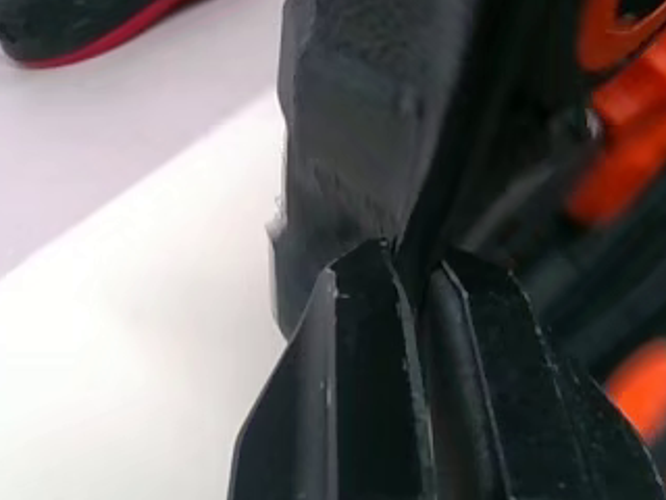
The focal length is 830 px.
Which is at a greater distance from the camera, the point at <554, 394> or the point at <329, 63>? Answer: That's the point at <329, 63>.
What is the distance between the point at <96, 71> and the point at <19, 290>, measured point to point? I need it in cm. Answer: Roughly 20.6 cm in a straight line.
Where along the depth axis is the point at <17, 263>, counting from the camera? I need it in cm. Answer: Maybe 28.4 cm.
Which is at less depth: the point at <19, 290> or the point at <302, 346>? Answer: That's the point at <302, 346>.
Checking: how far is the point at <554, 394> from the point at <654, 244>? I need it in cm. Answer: They're about 11.6 cm apart.
